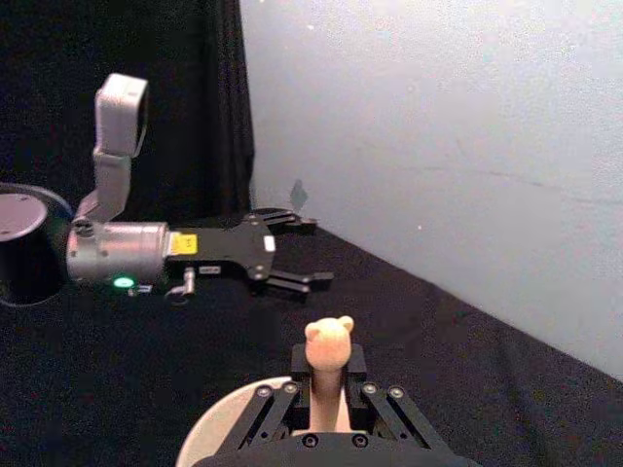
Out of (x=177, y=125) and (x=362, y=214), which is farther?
(x=177, y=125)

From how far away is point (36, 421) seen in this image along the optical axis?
32.5 centimetres

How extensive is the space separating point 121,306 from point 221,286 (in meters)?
0.13

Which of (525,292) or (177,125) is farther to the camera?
(177,125)

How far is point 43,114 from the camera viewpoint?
75.1 centimetres

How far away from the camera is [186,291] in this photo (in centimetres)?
32.2

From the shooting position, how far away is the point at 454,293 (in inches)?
21.56

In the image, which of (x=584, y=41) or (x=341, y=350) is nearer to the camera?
(x=341, y=350)

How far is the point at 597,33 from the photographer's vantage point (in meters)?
0.35

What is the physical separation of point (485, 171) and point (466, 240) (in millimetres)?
96

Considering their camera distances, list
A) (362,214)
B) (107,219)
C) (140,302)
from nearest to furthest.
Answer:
(107,219) < (140,302) < (362,214)

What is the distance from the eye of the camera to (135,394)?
0.36 meters

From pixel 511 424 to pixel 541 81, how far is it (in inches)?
13.38

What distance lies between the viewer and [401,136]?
56.9 cm

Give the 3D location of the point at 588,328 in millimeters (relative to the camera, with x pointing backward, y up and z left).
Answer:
(-407, -102, -300)

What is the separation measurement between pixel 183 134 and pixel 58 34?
0.29 meters

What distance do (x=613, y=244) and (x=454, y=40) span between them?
293mm

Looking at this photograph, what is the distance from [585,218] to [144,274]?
43.3 cm

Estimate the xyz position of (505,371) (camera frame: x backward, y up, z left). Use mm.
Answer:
(-393, -143, -203)

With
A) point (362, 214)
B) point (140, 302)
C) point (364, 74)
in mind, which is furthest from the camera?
point (362, 214)

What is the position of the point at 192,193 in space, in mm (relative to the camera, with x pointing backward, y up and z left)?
(-956, 101, 291)

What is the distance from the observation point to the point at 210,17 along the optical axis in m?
0.86

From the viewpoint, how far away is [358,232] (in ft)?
2.29
